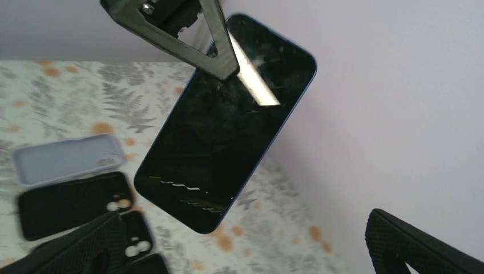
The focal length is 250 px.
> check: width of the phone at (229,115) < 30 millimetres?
no
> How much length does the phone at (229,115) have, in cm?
~14.2 centimetres
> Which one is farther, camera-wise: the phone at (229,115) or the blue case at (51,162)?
the blue case
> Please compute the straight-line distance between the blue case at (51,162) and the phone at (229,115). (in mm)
~401 millimetres
